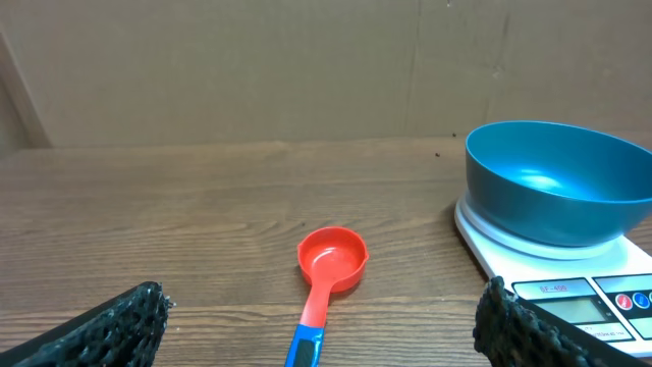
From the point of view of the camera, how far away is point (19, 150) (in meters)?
0.608

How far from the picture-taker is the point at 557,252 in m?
0.292

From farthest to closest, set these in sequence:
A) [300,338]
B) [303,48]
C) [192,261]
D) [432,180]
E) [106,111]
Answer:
[106,111], [303,48], [432,180], [192,261], [300,338]

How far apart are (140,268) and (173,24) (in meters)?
0.379

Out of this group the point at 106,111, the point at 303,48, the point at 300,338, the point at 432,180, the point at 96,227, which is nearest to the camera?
the point at 300,338

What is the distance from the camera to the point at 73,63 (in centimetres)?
53.5

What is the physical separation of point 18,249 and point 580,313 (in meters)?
0.561

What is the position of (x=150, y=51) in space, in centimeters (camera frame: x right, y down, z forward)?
(-28.6, -21.4, 53.0)

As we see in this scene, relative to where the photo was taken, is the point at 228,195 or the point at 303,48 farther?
the point at 303,48

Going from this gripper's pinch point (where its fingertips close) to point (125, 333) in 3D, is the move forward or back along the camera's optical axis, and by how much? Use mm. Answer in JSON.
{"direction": "back", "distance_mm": 18}

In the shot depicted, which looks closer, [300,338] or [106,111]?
[300,338]

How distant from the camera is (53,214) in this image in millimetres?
429

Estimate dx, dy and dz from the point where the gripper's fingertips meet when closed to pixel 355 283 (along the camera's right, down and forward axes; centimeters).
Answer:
(2.6, 5.8, 20.9)

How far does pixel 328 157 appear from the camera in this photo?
55.0 cm

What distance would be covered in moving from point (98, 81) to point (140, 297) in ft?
2.001

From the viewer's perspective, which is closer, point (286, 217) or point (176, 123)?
point (286, 217)

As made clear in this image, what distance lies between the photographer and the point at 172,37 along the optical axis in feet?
1.707

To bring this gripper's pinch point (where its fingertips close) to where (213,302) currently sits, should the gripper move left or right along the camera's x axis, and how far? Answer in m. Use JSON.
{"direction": "left", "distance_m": 0.103}

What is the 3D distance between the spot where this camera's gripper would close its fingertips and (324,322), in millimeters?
180

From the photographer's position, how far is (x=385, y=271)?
0.328 metres

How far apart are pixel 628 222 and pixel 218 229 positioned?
1.286ft

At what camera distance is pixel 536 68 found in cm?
56.2

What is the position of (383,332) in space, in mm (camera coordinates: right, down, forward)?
(46, 121, 270)

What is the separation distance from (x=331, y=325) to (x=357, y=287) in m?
0.047

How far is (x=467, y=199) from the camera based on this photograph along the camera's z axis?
1.183 feet

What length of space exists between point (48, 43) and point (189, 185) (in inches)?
13.01

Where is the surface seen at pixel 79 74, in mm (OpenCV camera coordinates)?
(-411, -182, 545)
